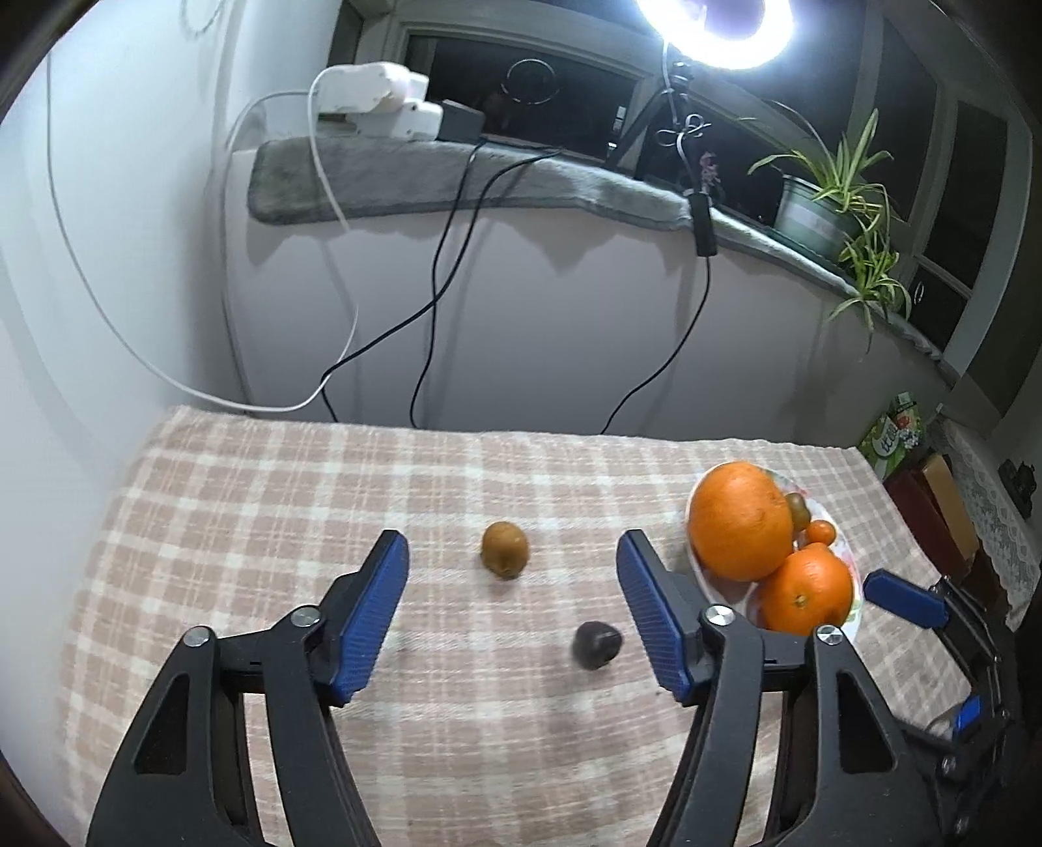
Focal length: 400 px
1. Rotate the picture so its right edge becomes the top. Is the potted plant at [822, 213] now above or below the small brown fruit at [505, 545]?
above
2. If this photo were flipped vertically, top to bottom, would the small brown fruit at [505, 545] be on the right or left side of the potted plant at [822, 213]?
left
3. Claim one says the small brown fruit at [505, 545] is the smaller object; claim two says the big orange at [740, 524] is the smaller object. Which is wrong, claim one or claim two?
claim two
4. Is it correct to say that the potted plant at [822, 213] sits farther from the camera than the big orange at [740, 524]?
yes
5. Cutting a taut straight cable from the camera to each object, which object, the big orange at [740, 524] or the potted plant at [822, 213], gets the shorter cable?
the big orange
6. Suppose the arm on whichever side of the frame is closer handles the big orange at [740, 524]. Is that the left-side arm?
no
